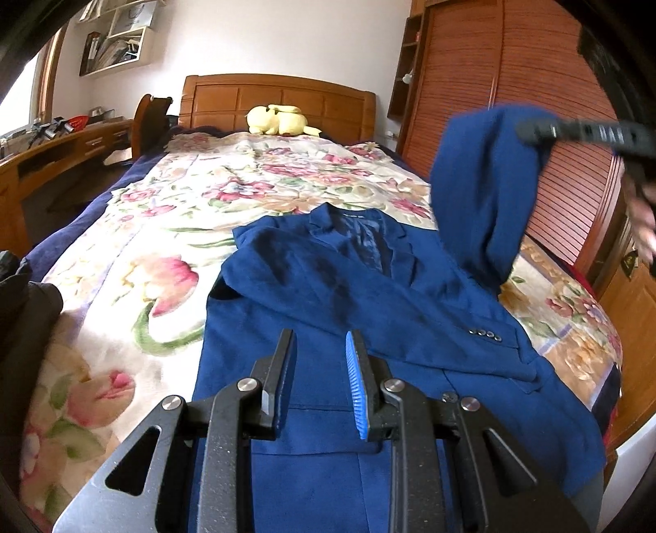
Please tell me the depth of the spot at (137, 402) as seen from the camera. Report lengths in cm.
16.6 centimeters
Give a pixel on a blue blazer, and its distance along the optical axis in cm.
(369, 328), 28.1 centimeters
